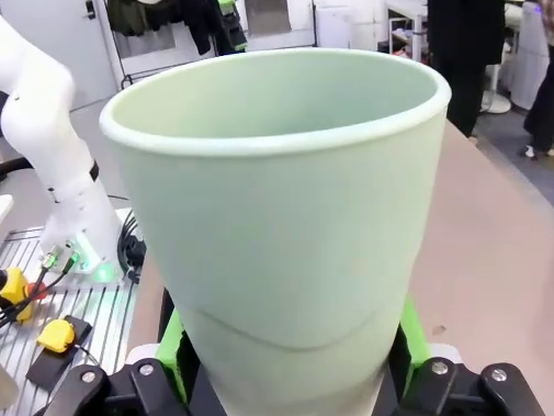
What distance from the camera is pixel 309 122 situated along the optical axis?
0.124 m

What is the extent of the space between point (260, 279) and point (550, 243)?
1.818 feet

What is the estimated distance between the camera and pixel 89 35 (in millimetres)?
3440

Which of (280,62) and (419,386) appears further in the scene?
(280,62)

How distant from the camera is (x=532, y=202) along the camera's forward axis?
1825 millimetres

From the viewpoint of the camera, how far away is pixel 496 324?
0.390 metres

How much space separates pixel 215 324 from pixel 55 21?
431.8cm

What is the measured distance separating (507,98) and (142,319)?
3341 mm

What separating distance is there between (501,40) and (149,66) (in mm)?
3354

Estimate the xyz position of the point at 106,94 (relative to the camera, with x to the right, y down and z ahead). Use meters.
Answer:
(-1.817, -1.194, 3.860)

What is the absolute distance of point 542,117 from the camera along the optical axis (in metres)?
2.002

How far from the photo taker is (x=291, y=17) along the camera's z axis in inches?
144.90

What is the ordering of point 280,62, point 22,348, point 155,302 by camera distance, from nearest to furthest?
1. point 280,62
2. point 155,302
3. point 22,348

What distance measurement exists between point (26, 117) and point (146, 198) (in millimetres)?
582

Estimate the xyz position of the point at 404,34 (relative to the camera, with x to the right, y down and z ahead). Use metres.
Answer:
(1.014, -1.385, 2.863)

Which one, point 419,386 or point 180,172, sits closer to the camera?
point 180,172

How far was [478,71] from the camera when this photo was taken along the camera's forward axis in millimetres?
1927

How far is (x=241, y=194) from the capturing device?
0.063 metres

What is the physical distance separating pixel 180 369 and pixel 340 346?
0.166 ft

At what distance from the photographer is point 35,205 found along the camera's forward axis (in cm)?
239.7

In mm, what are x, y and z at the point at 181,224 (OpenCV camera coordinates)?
(-17, 3, 71)

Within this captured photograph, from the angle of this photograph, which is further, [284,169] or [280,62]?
[280,62]

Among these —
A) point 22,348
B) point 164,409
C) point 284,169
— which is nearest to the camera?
point 284,169
